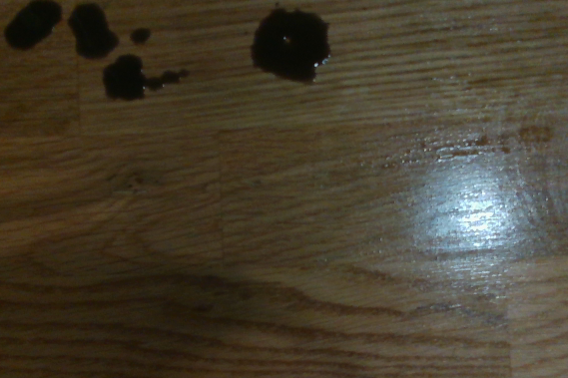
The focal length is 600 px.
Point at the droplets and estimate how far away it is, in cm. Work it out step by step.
Location: (288, 43)
Opposite edges: (254, 36), (330, 51)
Apparent size = sqrt((330 - 254)^2 + (51 - 36)^2) = 77 px
Actual size: about 2.8 cm
Distance from the camera = focal length * actual size / apparent size = 600 * 2.8 / 77 = 21.8 cm
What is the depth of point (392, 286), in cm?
22.0
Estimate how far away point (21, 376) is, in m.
0.22
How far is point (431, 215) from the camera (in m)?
0.22
